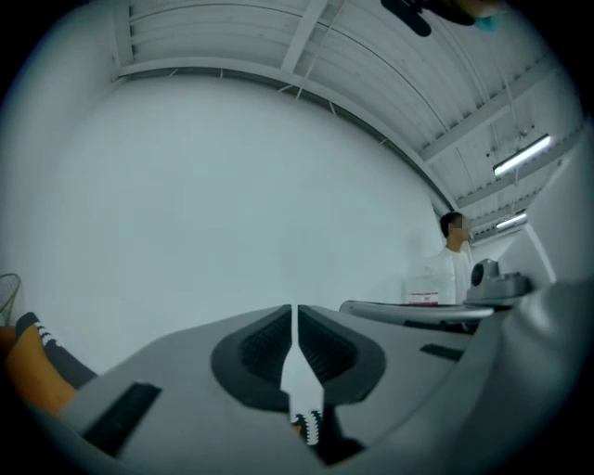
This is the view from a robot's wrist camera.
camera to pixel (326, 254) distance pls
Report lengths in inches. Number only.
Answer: 22.0
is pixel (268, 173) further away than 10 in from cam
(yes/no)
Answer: Yes
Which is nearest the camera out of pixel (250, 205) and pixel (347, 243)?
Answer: pixel (250, 205)
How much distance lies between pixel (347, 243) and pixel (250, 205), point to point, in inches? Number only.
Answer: 17.6
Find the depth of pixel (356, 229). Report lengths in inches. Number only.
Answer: 26.2
